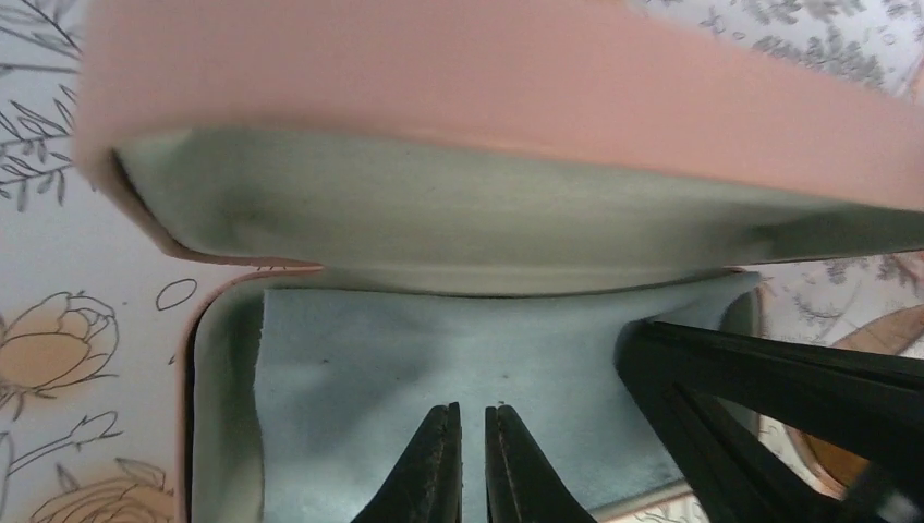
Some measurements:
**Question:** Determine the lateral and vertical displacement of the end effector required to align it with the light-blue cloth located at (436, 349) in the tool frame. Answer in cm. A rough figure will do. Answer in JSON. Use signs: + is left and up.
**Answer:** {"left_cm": 1, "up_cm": 0}

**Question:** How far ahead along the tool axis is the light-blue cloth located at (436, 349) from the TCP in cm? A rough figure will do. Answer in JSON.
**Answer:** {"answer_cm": 2}

